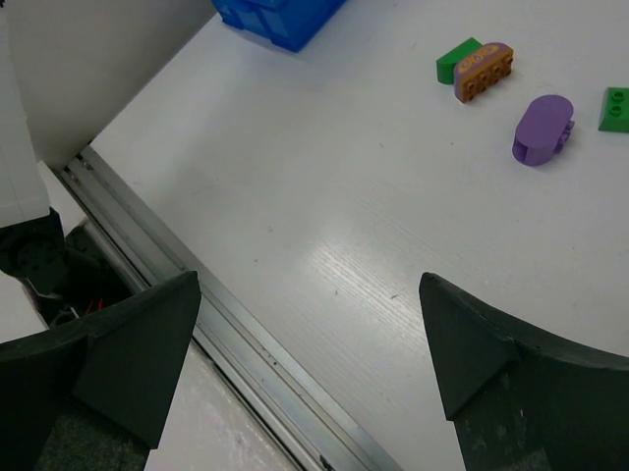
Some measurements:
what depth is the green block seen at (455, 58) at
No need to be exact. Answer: 42 centimetres.
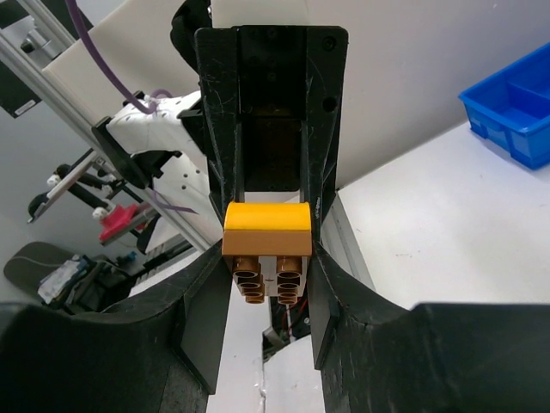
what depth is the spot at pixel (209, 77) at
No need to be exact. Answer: 18 centimetres.
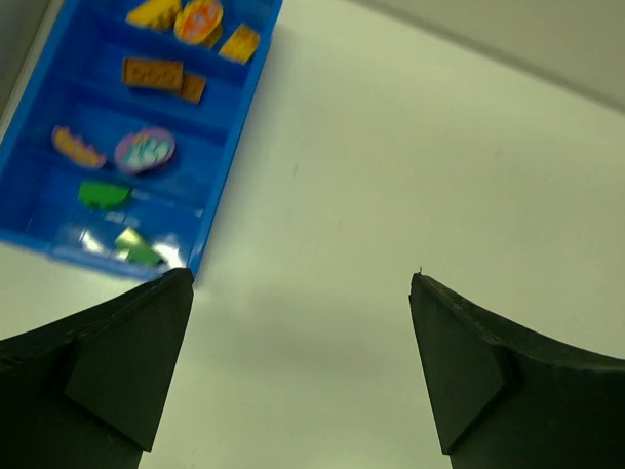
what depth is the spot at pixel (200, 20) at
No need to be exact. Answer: 47 centimetres.
